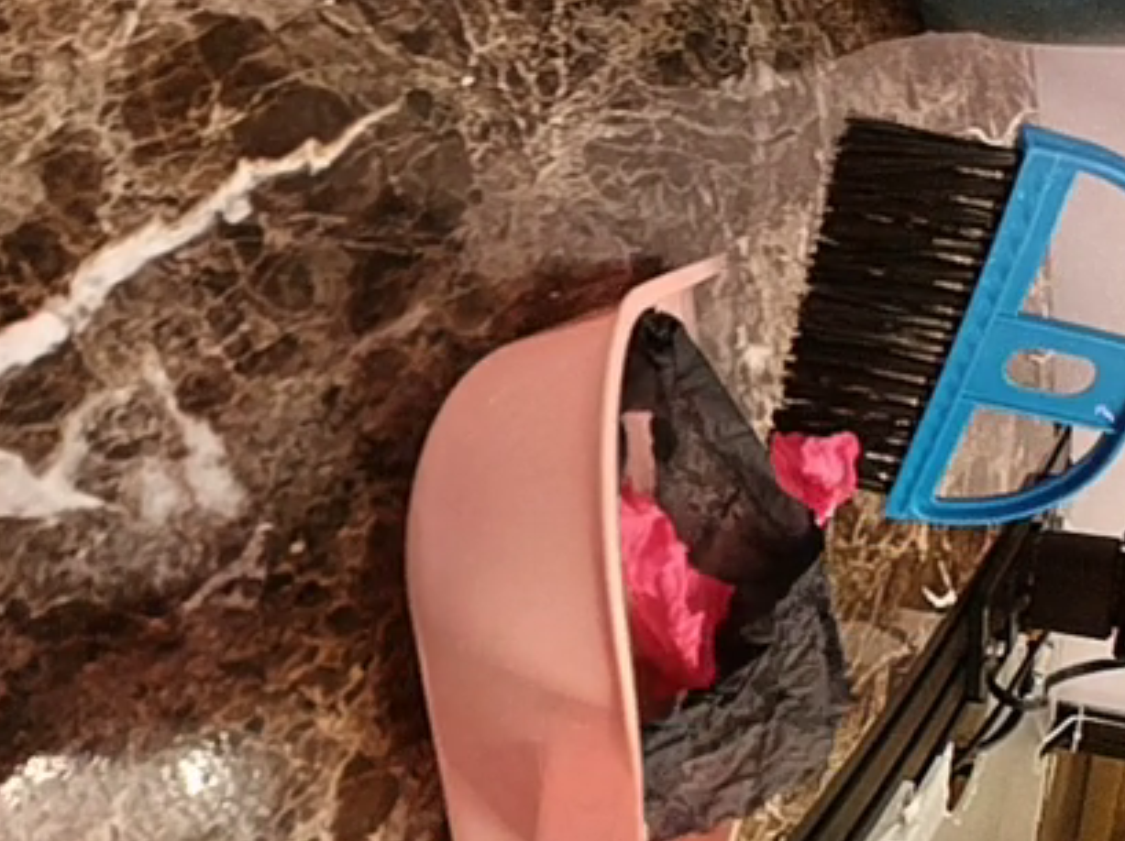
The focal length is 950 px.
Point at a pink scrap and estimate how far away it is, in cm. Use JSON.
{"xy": [812, 465], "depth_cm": 19.3}
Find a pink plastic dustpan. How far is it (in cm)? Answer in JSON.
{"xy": [512, 529], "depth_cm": 12.2}
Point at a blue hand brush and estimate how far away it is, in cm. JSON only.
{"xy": [942, 226], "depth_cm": 15.7}
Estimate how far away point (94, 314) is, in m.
0.113
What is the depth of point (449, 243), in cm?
16.1
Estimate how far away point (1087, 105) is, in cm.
55.3
